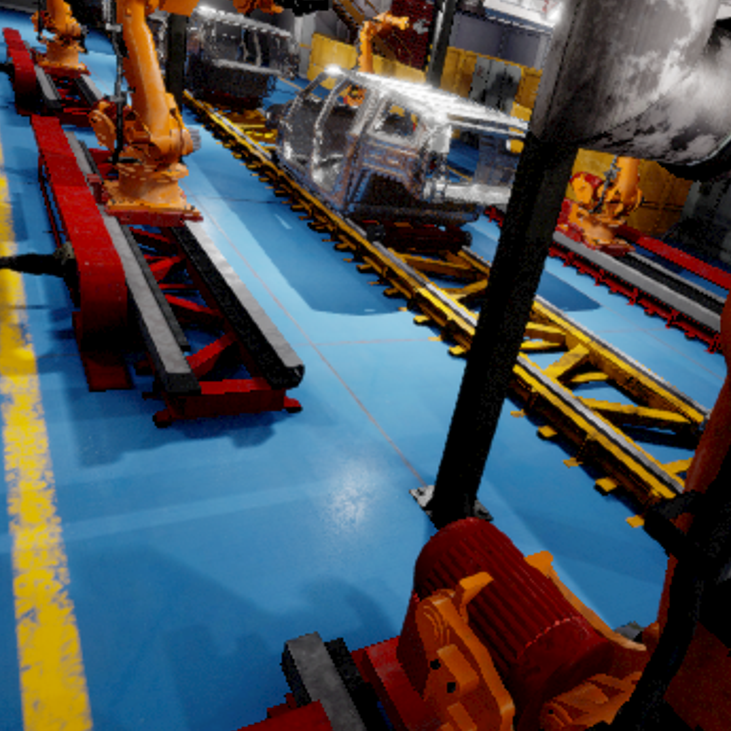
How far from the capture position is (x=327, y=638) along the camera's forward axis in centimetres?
306

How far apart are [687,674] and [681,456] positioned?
4.28 meters

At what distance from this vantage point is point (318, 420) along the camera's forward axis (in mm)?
4630

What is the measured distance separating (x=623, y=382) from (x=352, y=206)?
140 inches

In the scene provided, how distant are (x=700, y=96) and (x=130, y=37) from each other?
499 centimetres

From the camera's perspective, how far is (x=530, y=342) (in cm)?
629

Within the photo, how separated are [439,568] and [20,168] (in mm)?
8221

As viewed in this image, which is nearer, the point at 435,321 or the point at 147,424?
the point at 147,424

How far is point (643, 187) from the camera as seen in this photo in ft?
38.7

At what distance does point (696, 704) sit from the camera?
3.65 ft

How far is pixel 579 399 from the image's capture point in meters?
5.04

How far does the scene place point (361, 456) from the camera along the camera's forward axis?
433cm

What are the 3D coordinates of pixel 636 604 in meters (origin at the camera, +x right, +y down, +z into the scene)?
(1.46, 1.29, 3.48)

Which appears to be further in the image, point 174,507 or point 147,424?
point 147,424

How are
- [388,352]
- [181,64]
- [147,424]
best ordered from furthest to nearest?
1. [181,64]
2. [388,352]
3. [147,424]

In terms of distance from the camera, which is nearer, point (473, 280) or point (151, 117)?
point (151, 117)

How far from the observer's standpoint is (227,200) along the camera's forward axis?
350 inches

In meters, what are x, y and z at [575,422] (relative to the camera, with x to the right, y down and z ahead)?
(1.53, 0.41, 4.71)

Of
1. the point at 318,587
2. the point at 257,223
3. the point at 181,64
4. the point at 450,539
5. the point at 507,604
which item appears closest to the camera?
the point at 507,604

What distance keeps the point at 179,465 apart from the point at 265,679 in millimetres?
1490

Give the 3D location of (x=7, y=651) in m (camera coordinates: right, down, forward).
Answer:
(-1.33, 1.09, 2.85)

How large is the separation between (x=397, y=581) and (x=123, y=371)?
2445 mm

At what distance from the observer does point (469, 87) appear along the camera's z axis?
18245 mm
